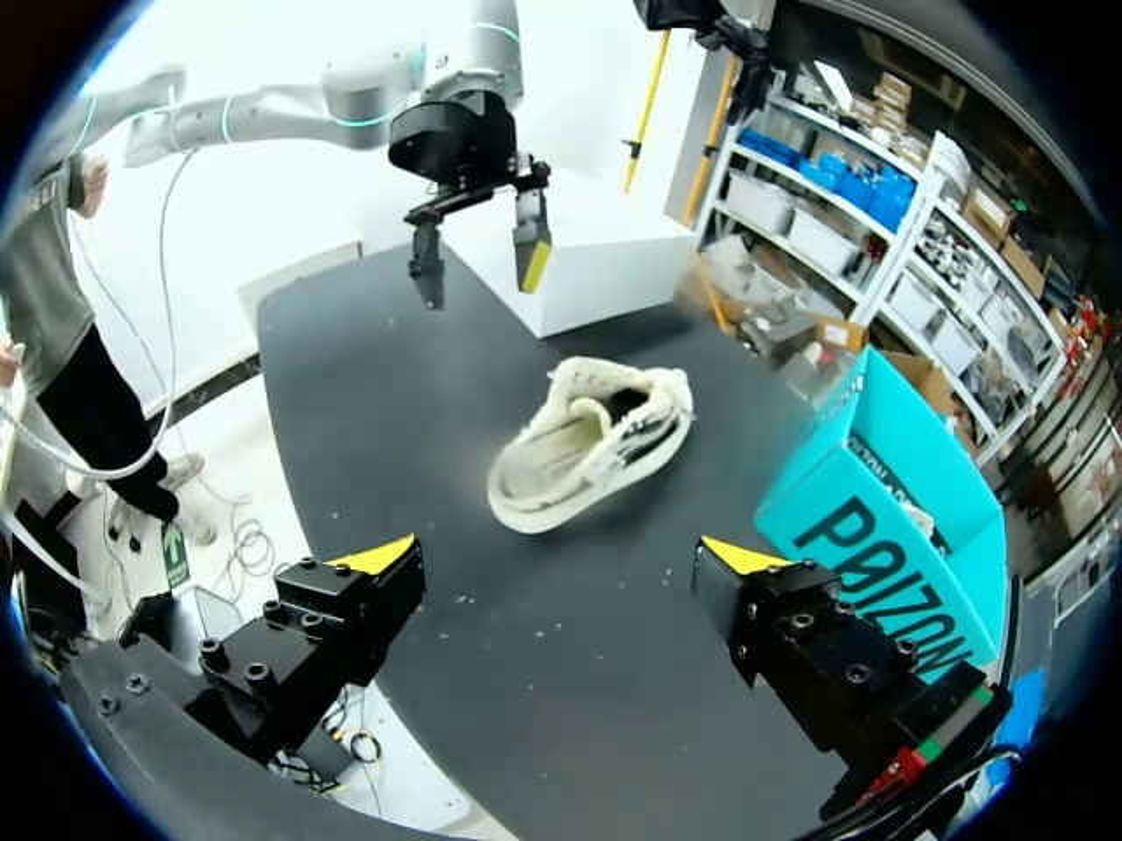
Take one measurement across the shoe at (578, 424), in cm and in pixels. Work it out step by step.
True size ~ 12.4 cm
Endpoints: (552, 376), (616, 491)
Size in the image = sqrt((616 - 552)**2 + (491 - 376)**2) = 132 px
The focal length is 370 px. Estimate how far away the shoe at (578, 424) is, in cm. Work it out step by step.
Depth = focal length * true size / size in the image = 370 * 12.4 / 132 = 34.8 cm
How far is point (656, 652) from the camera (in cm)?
26.9
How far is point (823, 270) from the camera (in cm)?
159.6
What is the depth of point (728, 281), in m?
2.219
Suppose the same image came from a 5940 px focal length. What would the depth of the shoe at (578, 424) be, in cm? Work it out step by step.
Depth = focal length * true size / size in the image = 5940 * 12.4 / 132 = 558.0 cm
